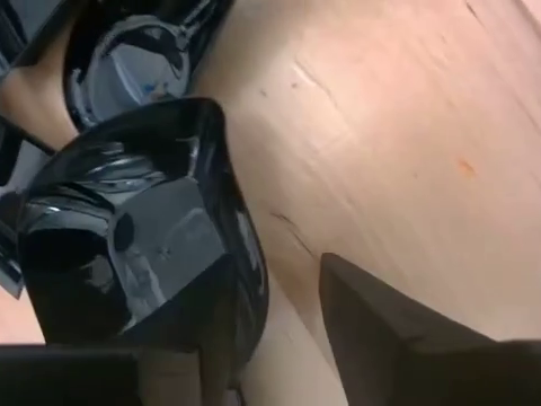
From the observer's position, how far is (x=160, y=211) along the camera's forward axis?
10.4 centimetres

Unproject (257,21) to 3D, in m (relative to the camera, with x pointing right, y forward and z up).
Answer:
(-0.004, 0.109, 0.054)

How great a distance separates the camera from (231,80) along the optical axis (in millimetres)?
114

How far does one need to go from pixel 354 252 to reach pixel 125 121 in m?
0.08

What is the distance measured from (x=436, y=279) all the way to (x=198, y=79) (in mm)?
92

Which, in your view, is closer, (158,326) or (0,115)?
(158,326)

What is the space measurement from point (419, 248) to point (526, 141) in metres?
0.04

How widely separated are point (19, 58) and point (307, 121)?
0.373 feet

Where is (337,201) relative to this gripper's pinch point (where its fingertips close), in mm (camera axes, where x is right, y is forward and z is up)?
(16, -1, 20)

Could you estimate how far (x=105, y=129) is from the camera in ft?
0.35

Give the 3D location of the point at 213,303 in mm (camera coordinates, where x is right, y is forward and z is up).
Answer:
(-11, 71, -20)

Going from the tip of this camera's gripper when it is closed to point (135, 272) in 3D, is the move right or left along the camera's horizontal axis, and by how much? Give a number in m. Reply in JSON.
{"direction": "left", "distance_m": 0.043}

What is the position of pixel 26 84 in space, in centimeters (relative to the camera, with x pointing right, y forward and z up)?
(-9.8, 14.0, 4.8)

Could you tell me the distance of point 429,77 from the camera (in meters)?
0.10

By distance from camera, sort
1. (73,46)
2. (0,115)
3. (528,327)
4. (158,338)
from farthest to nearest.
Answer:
(0,115) > (73,46) > (528,327) > (158,338)

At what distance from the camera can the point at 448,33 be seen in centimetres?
9.5

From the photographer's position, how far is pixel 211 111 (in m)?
0.10

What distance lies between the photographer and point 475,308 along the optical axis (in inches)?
3.94

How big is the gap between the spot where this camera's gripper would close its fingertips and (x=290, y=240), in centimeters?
0.9

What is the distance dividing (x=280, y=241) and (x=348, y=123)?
0.04m

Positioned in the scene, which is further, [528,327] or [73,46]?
[73,46]

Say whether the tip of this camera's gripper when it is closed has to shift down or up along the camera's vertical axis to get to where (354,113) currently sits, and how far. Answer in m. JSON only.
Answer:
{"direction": "up", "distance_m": 0.044}

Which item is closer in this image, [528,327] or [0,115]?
[528,327]

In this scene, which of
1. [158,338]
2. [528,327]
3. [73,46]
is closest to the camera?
[158,338]

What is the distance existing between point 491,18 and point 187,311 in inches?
3.86

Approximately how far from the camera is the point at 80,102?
12.3 centimetres

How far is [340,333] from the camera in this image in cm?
9.0
